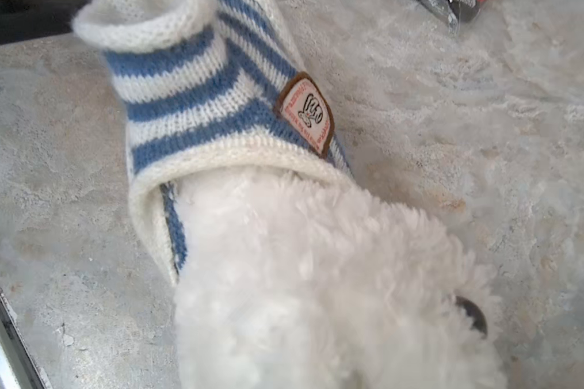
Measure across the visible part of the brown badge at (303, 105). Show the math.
Physical size ≈ 2.9 cm
Edge pixels: (285, 87), (333, 134)
Apparent size = √((333 − 285)² + (134 − 87)²) = 67 px
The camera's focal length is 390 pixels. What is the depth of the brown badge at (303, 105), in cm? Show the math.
Depth = focal length × physical size / apparent size = 390 × 2.9 / 67 = 16.9 cm
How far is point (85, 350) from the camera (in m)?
0.274
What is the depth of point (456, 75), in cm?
38.2
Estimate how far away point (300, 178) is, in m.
0.137
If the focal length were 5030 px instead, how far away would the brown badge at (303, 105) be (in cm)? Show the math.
Depth = focal length × physical size / apparent size = 5030 × 2.9 / 67 = 217.7 cm
